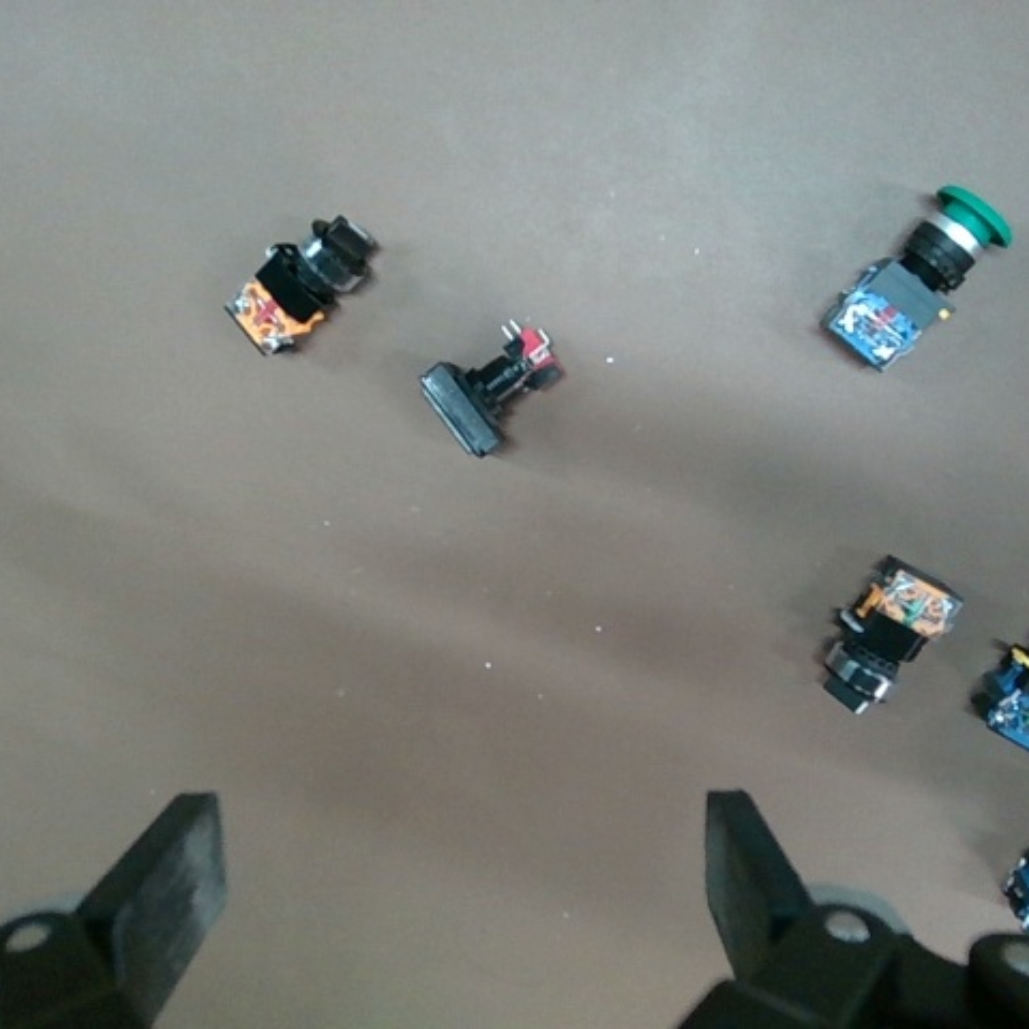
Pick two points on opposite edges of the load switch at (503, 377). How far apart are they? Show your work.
Real span ≈ 6.5 cm
Edge pixels: (445, 424), (549, 341)
Apparent span = √((549 − 445)² + (424 − 341)²) = 133 px
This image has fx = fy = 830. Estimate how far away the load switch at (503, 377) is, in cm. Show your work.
Distance from the camera = focal length × real span ÷ apparent span = 830 × 6.5 ÷ 133 = 40.6 cm
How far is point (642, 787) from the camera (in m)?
0.475
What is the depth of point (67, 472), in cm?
49.0
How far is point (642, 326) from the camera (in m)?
0.410
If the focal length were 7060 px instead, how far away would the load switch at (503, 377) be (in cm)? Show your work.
Distance from the camera = focal length × real span ÷ apparent span = 7060 × 6.5 ÷ 133 = 345.0 cm
